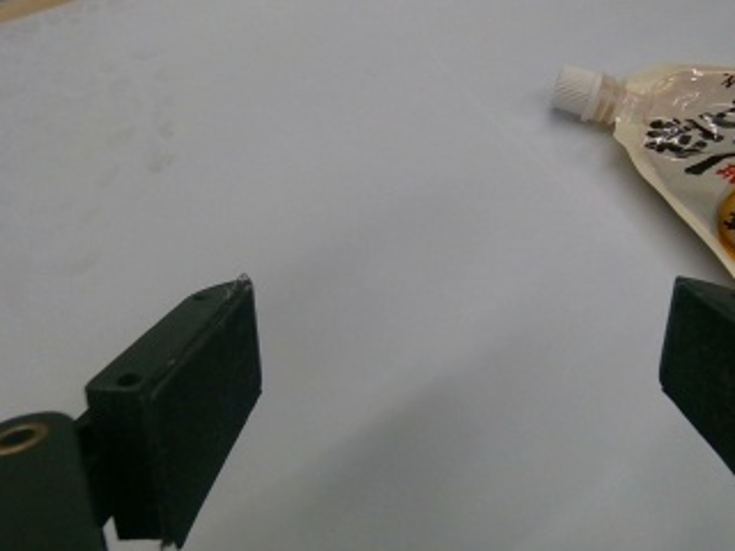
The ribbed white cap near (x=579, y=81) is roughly 0.017 metres across.
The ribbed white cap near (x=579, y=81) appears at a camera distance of 0.201 metres.
